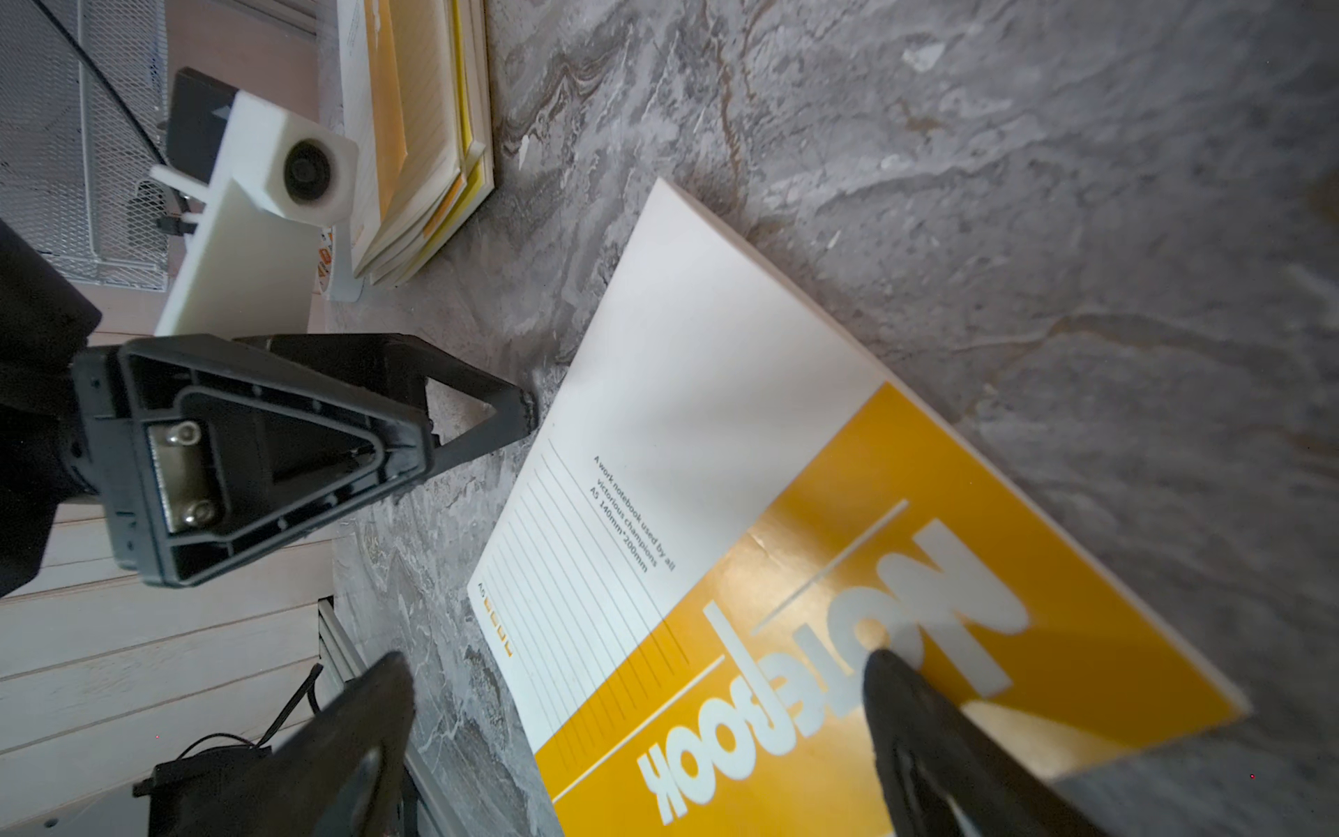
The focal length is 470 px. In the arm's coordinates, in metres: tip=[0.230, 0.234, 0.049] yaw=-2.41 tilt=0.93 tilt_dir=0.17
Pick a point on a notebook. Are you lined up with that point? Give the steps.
Notebook: at (750, 521)
Where the gripper would land, going straight down: (757, 623)
Error right in the image ≈ -0.003 m
Error up in the image ≈ 0.024 m
Image right, in the arm's axes = (cos(yaw), sin(yaw)) = (cos(-2.41), sin(-2.41)) = (-0.744, -0.668)
Image up, in the arm's axes = (-sin(yaw), cos(yaw)) = (0.668, -0.744)
Move = error right × image right + error up × image up = -0.003 × (-0.744, -0.668) + 0.024 × (0.668, -0.744) = (0.018, -0.016) m
New position = tip + move = (0.230, 0.234) + (0.018, -0.016) = (0.248, 0.218) m
Length of the move = √(0.018² + (-0.016)²) = 0.024 m
Lined up (within 0.02 m)? 0.024 ≥ 0.02, so no
